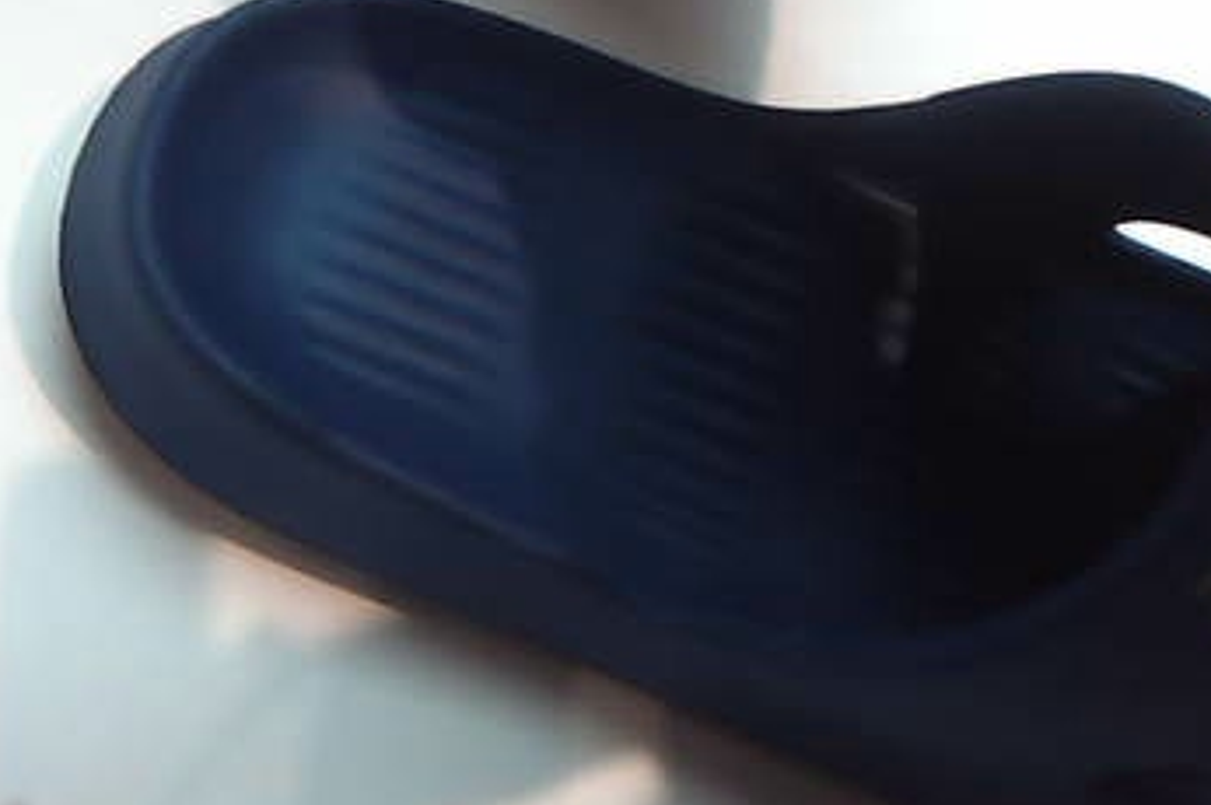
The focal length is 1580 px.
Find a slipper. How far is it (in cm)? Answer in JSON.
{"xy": [852, 432], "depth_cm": 25.2}
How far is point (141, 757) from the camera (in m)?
0.210
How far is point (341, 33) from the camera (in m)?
0.241
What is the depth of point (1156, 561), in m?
0.203
